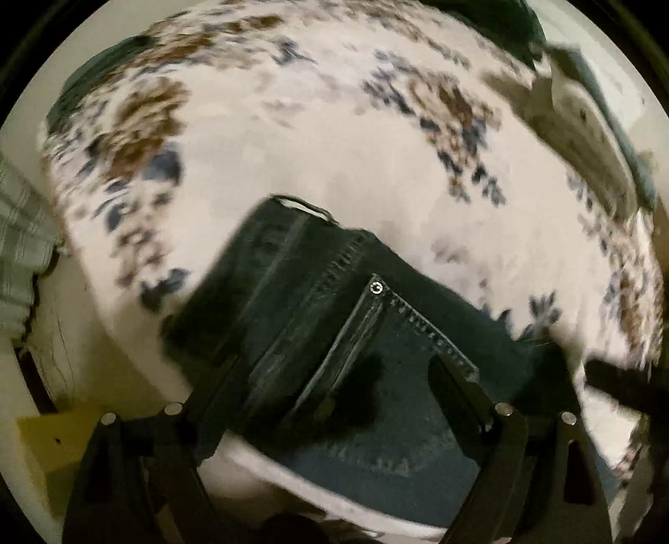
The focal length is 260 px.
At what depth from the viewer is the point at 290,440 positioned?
0.473ft

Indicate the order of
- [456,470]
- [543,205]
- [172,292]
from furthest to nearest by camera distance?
[543,205]
[172,292]
[456,470]

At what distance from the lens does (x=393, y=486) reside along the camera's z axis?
144 millimetres

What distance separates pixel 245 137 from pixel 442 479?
1.120 ft

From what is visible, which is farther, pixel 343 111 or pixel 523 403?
pixel 343 111

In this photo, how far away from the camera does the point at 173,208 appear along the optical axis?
20.2cm

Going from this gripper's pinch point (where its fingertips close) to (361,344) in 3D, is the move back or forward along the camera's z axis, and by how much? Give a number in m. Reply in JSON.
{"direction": "forward", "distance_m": 0.027}

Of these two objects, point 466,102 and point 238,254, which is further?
point 466,102

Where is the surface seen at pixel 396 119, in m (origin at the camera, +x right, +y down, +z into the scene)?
(0.060, -0.169, 0.217)

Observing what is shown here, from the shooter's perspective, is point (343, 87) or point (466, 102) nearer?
point (343, 87)

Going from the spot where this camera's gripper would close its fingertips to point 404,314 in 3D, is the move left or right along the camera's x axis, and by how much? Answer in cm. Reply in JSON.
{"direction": "right", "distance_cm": 4.4}

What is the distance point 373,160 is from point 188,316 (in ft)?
0.638

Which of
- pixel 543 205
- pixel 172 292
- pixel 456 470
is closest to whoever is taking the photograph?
pixel 456 470

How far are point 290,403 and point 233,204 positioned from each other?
166 millimetres

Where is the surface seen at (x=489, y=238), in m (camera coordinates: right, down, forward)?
(0.140, -0.044, 0.204)

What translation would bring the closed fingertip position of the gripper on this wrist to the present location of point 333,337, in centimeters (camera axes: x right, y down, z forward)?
(-0.3, -0.4, 2.5)

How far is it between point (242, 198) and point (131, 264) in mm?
131

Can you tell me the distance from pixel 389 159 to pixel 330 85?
0.114m

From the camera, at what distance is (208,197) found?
0.664 ft

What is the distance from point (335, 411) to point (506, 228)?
0.732 ft

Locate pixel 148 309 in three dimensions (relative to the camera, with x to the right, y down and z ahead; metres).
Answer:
(-0.171, 0.021, 0.186)

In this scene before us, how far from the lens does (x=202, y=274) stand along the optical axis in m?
0.195

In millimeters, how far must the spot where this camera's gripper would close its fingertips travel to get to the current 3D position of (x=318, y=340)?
27

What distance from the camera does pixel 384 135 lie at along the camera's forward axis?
8.34 inches

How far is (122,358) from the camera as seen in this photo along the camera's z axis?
0.174 meters

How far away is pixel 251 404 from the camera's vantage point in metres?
0.146

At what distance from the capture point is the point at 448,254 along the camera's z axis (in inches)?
7.89
